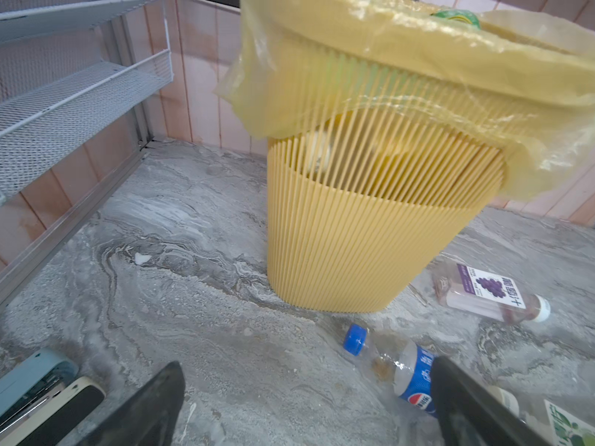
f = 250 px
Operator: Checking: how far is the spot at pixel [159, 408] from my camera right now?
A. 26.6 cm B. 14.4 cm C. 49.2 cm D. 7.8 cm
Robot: D. 7.8 cm
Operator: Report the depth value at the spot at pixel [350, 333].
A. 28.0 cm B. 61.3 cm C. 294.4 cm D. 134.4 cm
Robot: A. 28.0 cm
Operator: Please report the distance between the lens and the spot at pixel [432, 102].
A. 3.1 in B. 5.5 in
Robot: B. 5.5 in
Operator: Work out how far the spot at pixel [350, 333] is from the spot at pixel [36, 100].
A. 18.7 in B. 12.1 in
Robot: A. 18.7 in
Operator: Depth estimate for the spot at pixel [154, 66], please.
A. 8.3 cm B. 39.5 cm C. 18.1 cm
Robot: B. 39.5 cm
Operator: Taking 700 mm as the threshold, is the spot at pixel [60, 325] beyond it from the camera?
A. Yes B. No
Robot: B. No
